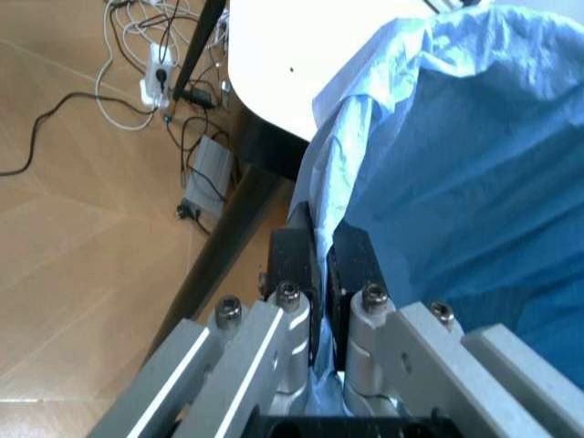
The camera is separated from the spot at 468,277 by 8.5 in.
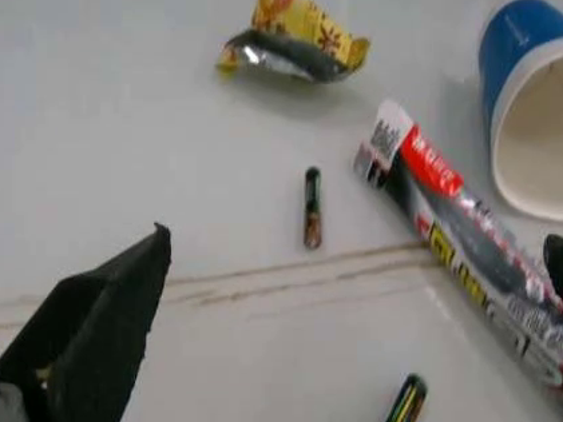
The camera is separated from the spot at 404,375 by 7.8 in.
